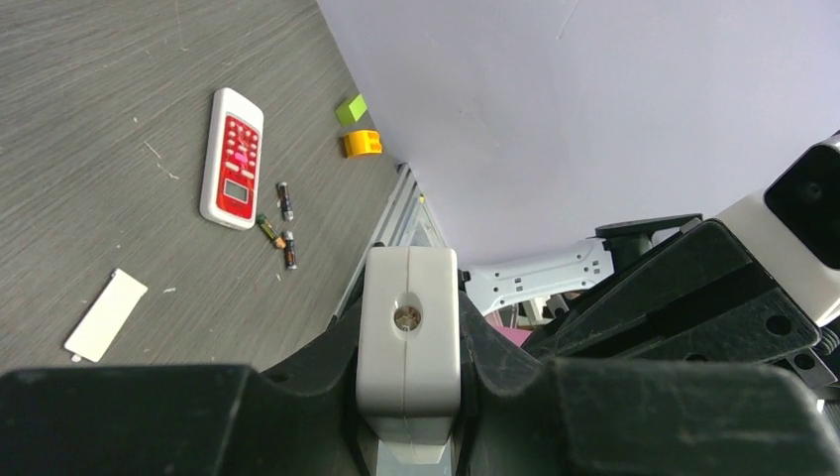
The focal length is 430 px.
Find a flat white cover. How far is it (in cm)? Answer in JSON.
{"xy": [106, 313], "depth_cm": 29.4}
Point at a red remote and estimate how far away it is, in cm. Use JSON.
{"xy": [230, 160], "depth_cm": 39.9}
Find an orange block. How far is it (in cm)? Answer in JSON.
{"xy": [362, 144], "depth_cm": 60.4}
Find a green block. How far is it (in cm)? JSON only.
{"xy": [352, 108], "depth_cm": 61.2}
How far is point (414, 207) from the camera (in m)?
0.81
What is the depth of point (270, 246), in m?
0.45
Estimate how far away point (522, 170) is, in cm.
75.7
